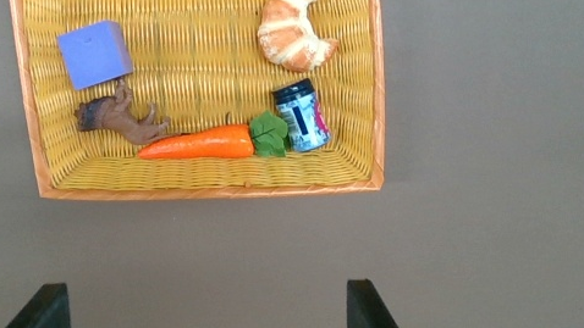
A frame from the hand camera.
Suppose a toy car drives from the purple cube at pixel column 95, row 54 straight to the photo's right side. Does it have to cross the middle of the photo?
Yes
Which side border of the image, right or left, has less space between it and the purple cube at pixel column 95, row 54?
Left
